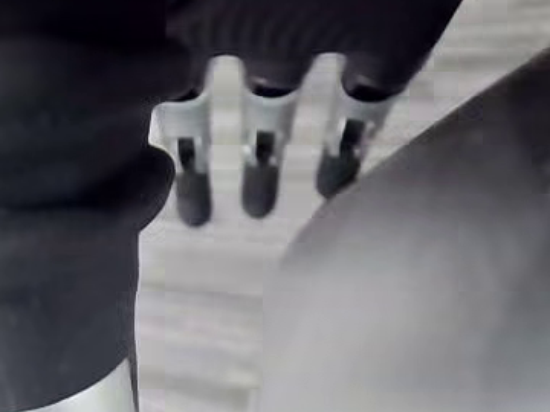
Q: Can you tell how far the point at column 486, row 148 is from the camera? Tell me briefly.
A: It's about 16.3 cm away.
Q: What depth would a depth sensor at the camera report for the point at column 524, row 174? Tell me briefly.
A: I'd say 14.8 cm.
Q: What's the front-to-back distance from the point at column 376, row 57 to the point at column 243, row 309, relative to the camera? Tell me briefly.
A: 54.9 cm more distance.
Q: please estimate depth for the point at column 382, row 240
Tell me briefly.
A: 17.9 cm from the camera.
Q: Using depth, how far is the point at column 480, row 165 from the point at column 486, row 148? Tell me briefly.
A: About 0.6 cm apart.
Q: How far is the point at column 376, row 57 away from the point at column 243, row 309? Tell me briefly.
A: About 58.1 cm apart.
